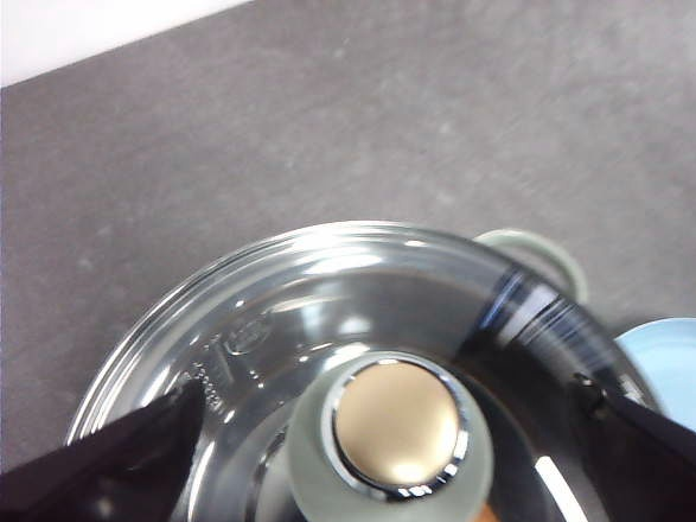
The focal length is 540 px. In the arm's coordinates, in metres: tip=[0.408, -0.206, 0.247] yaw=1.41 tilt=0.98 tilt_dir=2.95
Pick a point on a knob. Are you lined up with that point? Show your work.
Knob: pixel (397, 456)
Spot straight below the gripper: (381, 448)
Error right in the image: about 0.005 m
Error up in the image: about -0.002 m
Image right, in the arm's axes = (cos(yaw), sin(yaw)) = (cos(1.41), sin(1.41)) = (0.160, 0.987)
Image up, in the arm's axes = (-sin(yaw), cos(yaw)) = (-0.987, 0.160)
Move = error right * image right + error up * image up = 0.005 * (0.160, 0.987) + (-0.002) * (-0.987, 0.160) = (0.003, 0.005) m
Goal = tip + move = (0.408, -0.206) + (0.003, 0.005) = (0.411, -0.201) m
Length of the move = sqrt(0.003^2 + 0.005^2) = 0.006 m
Lined up (within 0.02 m)? 0.006 < 0.02, so yes
